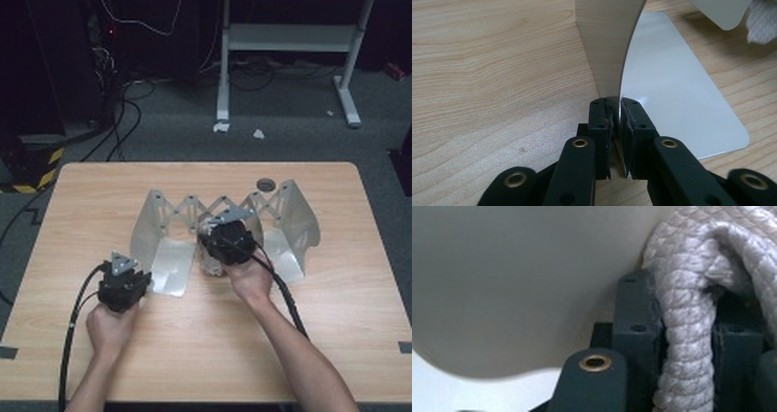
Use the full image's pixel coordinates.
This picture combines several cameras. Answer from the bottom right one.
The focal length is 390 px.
> What's the camera's distance to the spot at pixel (690, 379)? Answer in a sentence.
The photo places the spot at pixel (690, 379) at a depth of 7.8 cm.
> What depth does the camera see the spot at pixel (715, 380) at? Answer in a sentence.
Looking through the camera, the spot at pixel (715, 380) is about 8.1 cm away.
> At what distance from the camera does the spot at pixel (562, 403) appear? Answer in a sentence.
The distance from the camera to the spot at pixel (562, 403) is 6.3 cm.
